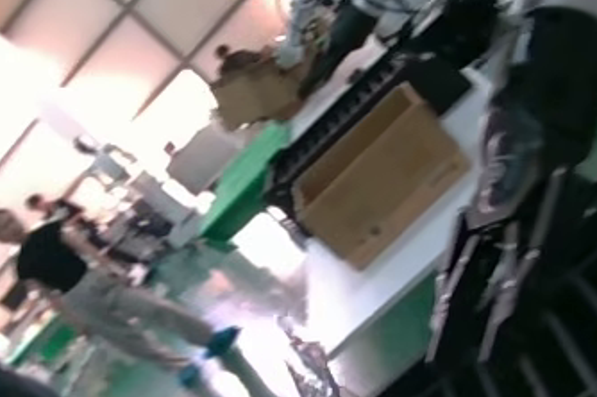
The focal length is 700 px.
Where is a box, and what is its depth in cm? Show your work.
Position in the image: (394, 165)
Opposite edges: (315, 237), (438, 123)
Size in the image = √((438 - 315)² + (237 - 123)²) = 168 px
Actual size ≈ 30.4 cm
Depth = focal length · actual size / size in the image = 700 · 30.4 / 168 = 126.7 cm
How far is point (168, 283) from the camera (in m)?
6.316
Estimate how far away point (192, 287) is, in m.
5.721
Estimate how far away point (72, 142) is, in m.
6.426
